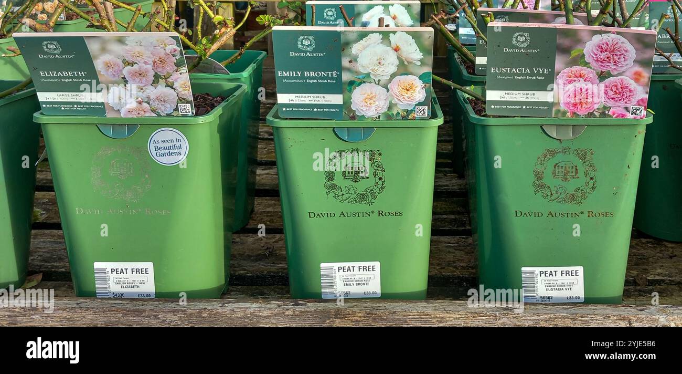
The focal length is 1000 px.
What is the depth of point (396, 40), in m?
1.125
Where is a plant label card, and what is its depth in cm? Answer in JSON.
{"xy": [109, 73], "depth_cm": 115.3}
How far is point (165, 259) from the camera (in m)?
1.232
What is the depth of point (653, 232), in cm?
142.5
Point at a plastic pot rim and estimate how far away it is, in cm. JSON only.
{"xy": [144, 118], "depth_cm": 116.6}
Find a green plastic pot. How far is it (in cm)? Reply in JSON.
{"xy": [149, 194], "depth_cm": 120.2}
